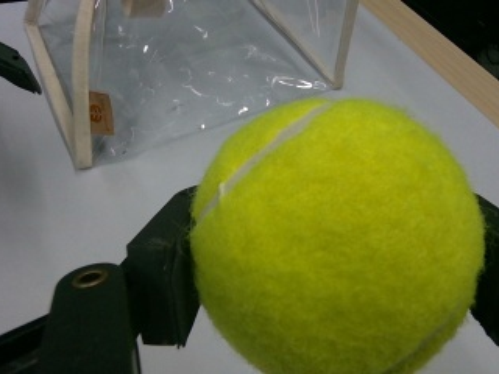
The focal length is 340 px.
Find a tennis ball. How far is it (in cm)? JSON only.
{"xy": [339, 240], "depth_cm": 5.9}
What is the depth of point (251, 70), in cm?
34.9
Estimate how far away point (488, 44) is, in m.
1.554
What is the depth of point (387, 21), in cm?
47.0
